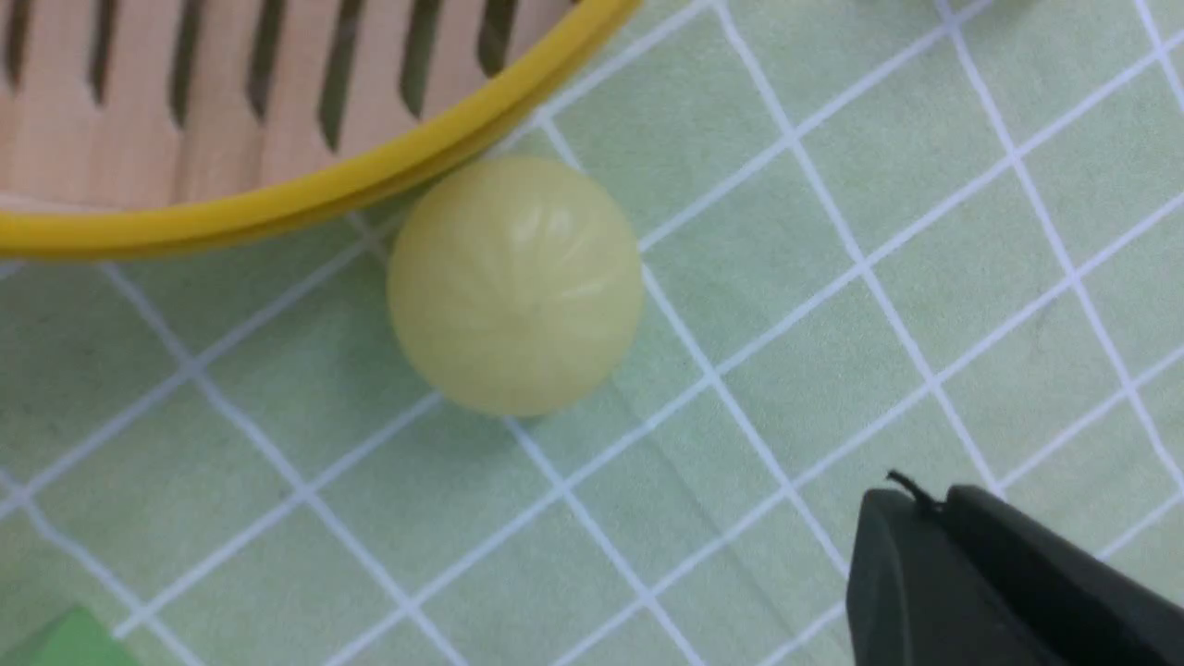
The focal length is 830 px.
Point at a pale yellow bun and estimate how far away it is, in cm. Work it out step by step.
Pixel: (514, 285)
Opposite edges: (433, 187), (598, 385)
Span in the image = √((598 - 433)² + (385 - 187)²) = 258 px
Real span ≈ 5.3 cm
Depth = focal length · real span / span in the image = 830 · 5.3 / 258 = 17.1 cm
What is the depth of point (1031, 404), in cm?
23.5
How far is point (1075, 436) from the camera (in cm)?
24.0
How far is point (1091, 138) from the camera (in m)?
0.221
